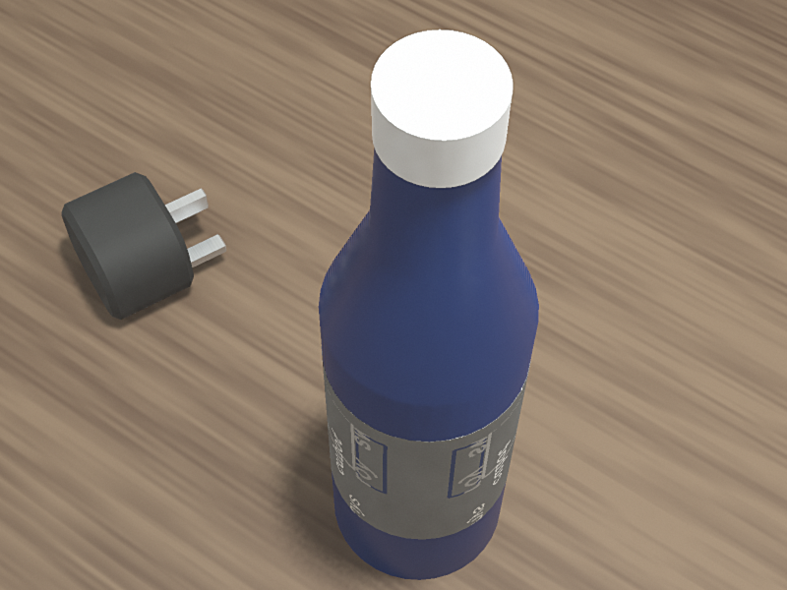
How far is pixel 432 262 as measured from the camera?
0.316 m

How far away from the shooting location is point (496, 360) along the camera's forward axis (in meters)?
0.346

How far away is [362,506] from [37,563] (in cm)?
12.5

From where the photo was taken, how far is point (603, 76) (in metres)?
0.585

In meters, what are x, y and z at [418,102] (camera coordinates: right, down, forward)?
(0.005, -0.040, 0.282)

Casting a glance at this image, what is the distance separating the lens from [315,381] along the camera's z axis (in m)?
0.507

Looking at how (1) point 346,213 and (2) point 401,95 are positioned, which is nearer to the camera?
(2) point 401,95

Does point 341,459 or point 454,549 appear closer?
point 341,459

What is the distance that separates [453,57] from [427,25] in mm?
319

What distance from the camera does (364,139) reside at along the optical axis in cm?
56.6

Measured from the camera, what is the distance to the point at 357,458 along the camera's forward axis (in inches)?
15.61

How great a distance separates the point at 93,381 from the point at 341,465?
0.134 meters

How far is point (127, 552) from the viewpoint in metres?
0.472

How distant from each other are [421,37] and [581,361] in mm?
245

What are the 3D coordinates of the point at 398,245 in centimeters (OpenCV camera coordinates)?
(0.1, -1.2, 31.5)

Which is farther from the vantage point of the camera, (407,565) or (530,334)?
(407,565)

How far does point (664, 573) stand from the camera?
1.538 feet
